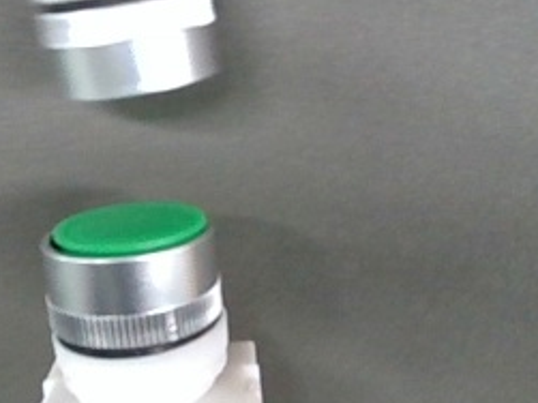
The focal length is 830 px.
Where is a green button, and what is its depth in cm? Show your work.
Pixel: (116, 232)
Edges: (52, 237), (207, 222)
Span in the image = √((207 − 52)² + (237 − 222)²) = 156 px
True span ≈ 2.6 cm
Depth = focal length × true span ÷ span in the image = 830 × 2.6 ÷ 156 = 13.8 cm
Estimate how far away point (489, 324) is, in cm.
17.2
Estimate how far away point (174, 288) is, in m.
0.13
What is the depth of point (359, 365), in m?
0.18
